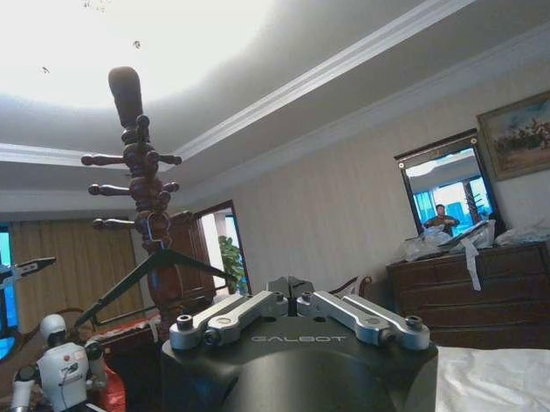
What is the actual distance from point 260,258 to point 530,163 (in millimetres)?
3129

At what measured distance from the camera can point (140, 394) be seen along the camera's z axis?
9.668 feet

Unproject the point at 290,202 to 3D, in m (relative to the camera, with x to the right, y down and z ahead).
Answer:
(0.192, -0.036, 4.345)

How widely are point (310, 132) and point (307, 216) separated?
3.330 ft

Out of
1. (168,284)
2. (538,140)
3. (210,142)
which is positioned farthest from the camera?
(210,142)

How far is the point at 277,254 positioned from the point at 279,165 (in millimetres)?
1159

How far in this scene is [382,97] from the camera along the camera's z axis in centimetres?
349.8

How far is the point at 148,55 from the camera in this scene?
215.9 centimetres

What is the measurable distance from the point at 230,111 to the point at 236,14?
1311 mm

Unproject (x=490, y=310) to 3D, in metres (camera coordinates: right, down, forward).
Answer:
(1.657, 0.805, 2.625)

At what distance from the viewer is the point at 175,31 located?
203.0 centimetres

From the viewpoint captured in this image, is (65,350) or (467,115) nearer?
(65,350)

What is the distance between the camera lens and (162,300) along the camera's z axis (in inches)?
33.18

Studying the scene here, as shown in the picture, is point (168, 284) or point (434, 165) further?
point (434, 165)

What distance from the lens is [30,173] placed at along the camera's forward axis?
328.4cm

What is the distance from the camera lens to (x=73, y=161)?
3.340 m

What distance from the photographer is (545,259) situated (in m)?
2.419
